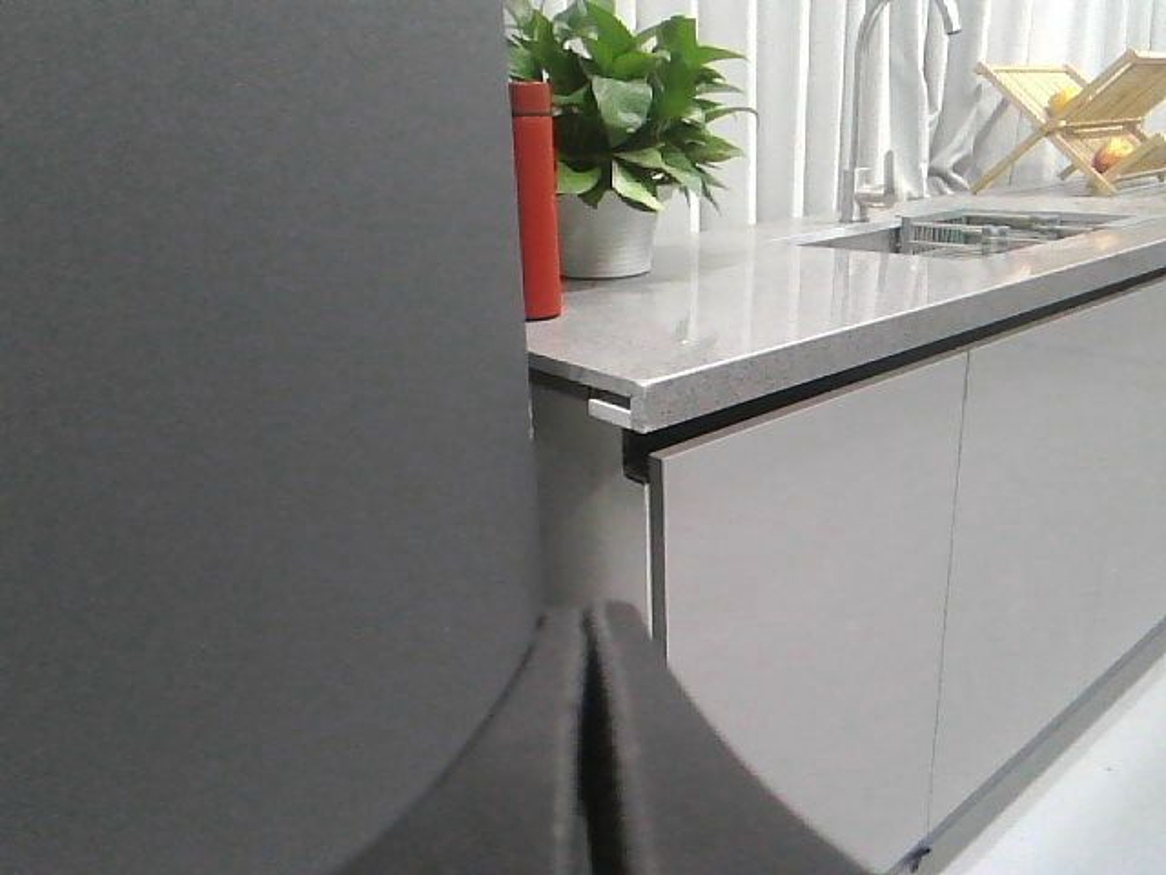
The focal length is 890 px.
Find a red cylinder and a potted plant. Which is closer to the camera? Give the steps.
Red cylinder: pixel (529, 95), depth: about 91.1 cm
Potted plant: pixel (633, 95), depth: about 111.5 cm
Depths: 91.1 < 111.5
Answer: red cylinder
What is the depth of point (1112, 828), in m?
1.370
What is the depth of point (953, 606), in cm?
118.7
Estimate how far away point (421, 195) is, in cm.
53.9
